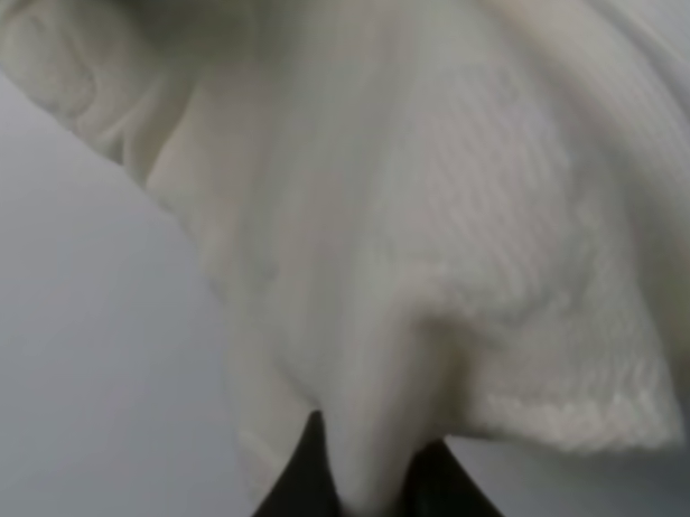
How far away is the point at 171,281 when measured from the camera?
23.2 centimetres

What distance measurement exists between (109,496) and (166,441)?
0.037 metres

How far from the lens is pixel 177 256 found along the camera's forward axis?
9.01 inches

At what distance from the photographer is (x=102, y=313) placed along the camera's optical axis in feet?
0.798

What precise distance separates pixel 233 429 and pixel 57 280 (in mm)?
82

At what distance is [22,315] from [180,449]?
76 mm

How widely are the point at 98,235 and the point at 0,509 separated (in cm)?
13.1

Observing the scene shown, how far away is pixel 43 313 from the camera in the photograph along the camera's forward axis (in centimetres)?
25.1

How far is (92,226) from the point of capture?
236 millimetres

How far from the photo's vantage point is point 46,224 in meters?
0.241

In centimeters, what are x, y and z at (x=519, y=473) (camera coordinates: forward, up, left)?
(21.2, -6.7, -5.4)

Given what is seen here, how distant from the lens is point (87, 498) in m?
0.265

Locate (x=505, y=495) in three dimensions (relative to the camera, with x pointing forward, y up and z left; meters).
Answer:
(0.215, -0.074, -0.050)

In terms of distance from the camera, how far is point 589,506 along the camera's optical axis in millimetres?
208
